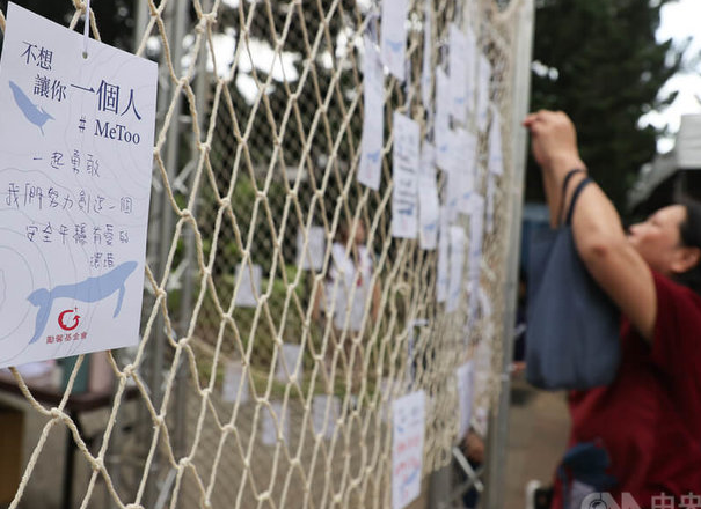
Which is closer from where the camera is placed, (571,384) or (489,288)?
(571,384)

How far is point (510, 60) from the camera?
2.12 m

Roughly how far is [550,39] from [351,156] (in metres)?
6.37

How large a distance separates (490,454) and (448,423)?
0.54 m

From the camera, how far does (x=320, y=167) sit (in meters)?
3.33

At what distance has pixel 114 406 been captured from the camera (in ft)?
1.79

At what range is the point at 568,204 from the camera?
53.4 inches

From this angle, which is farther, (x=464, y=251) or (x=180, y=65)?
(x=180, y=65)

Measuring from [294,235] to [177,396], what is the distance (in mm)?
1459

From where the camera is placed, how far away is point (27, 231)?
0.41 meters

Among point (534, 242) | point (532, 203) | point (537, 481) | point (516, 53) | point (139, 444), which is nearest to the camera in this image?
point (534, 242)

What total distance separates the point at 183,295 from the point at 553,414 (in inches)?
163

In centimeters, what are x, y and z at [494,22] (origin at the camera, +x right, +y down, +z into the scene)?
(42, -68, 201)

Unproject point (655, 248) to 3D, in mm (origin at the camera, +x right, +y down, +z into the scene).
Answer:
(669, -14, 1490)

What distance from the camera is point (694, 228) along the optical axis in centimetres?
147

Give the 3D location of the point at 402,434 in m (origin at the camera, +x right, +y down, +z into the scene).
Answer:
(0.09, 0.30, 1.17)

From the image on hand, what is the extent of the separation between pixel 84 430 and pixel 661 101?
668 centimetres

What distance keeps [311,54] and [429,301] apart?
64cm

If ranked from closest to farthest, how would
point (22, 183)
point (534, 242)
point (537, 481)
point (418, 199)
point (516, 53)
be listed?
point (22, 183) < point (418, 199) < point (534, 242) < point (516, 53) < point (537, 481)

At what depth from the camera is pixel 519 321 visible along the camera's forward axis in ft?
14.1

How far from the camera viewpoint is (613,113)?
6757mm

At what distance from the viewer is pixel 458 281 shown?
5.08 ft

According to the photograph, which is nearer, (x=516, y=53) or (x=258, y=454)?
(x=516, y=53)
